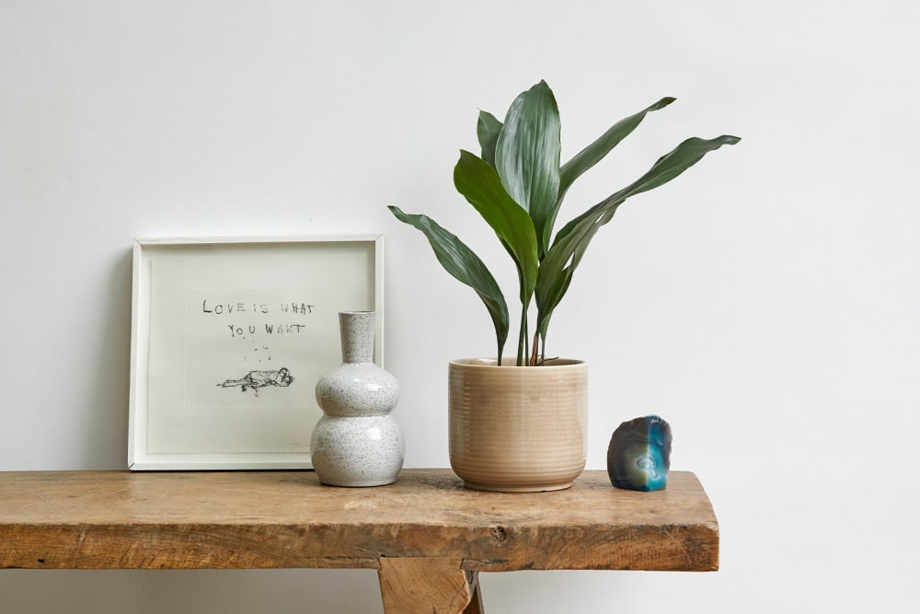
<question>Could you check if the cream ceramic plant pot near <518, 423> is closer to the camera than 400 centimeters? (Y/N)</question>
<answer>Y</answer>
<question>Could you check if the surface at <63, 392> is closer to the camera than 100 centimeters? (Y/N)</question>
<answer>N</answer>
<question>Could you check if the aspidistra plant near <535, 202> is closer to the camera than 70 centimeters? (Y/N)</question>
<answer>N</answer>
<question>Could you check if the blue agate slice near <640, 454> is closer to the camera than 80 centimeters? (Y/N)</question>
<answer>N</answer>
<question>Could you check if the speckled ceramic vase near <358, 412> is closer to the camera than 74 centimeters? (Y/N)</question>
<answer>N</answer>
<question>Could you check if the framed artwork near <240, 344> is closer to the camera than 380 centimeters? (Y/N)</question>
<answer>Y</answer>
